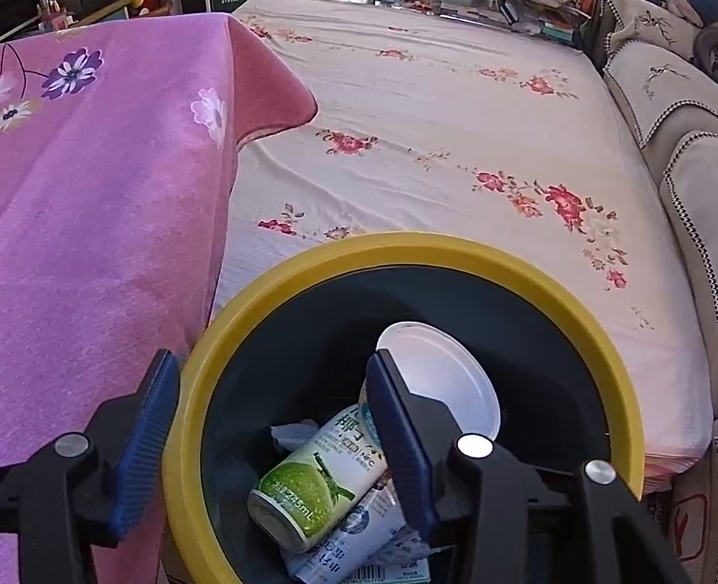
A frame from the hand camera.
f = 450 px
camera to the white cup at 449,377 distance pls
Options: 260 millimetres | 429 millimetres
260 millimetres
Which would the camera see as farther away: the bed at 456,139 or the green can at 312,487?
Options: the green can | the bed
the bed
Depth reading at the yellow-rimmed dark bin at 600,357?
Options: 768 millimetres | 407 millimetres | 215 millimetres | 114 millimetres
215 millimetres
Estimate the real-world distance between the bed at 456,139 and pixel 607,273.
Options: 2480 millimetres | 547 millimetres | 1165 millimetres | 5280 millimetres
547 millimetres
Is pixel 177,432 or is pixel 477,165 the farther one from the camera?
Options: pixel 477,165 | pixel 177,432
pixel 477,165
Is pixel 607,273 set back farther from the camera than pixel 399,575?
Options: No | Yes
Yes
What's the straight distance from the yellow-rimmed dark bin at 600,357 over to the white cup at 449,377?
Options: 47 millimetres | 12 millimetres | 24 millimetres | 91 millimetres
91 millimetres
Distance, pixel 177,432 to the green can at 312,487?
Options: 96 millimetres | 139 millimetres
96 millimetres
